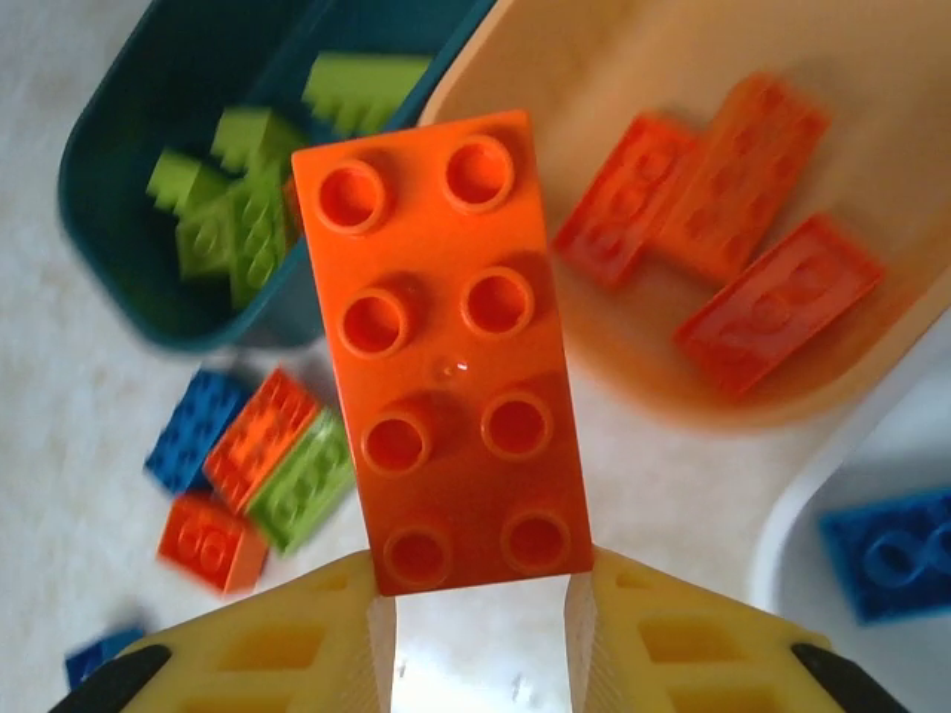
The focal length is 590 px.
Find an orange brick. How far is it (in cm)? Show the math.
Position in the image: (210, 542)
Endpoints: (168, 517), (261, 570)
Size in pixels = sqrt((261 - 168)**2 + (570 - 517)**2) = 107 px
Physical size ~ 5.3 cm
Depth = focal length * physical size / size in pixels = 590 * 5.3 / 107 = 29.2 cm
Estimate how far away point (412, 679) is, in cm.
24.5
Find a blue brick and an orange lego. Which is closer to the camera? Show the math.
Blue brick: pixel (889, 548), depth ~ 16.9 cm
Orange lego: pixel (424, 222), depth ~ 7.9 cm
Compare the depths: 7.9 < 16.9
Closer to the camera: orange lego
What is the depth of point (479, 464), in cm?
8.3
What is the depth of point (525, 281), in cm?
7.7
